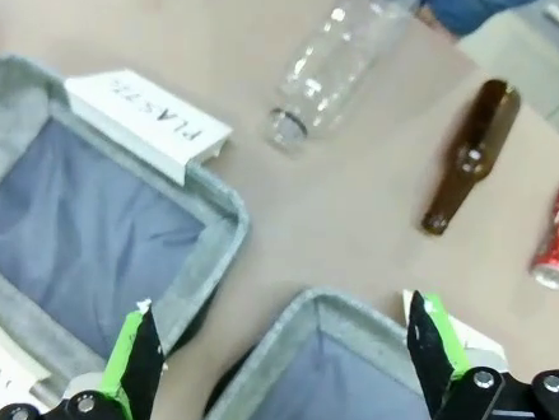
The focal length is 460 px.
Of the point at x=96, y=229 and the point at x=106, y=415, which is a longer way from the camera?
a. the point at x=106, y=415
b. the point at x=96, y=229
b
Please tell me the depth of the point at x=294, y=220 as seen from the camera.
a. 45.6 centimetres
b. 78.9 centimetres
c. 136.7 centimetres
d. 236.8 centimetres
a
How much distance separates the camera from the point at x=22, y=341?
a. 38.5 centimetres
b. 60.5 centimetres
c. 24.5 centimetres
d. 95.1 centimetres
a
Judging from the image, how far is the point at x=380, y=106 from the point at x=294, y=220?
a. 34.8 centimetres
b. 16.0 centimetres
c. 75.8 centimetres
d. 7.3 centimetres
b
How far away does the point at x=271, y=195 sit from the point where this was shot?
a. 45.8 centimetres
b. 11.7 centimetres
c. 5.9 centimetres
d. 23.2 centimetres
a
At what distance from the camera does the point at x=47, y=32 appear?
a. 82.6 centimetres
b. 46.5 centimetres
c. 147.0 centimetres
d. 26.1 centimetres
b
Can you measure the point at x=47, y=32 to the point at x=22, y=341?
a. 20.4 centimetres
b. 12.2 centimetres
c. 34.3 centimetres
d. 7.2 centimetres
c
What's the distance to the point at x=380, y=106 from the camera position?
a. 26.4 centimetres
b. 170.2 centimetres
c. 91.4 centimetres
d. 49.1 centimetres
d
